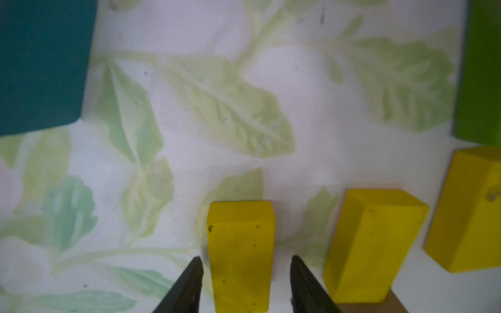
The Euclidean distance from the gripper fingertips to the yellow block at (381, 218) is 6.8cm.
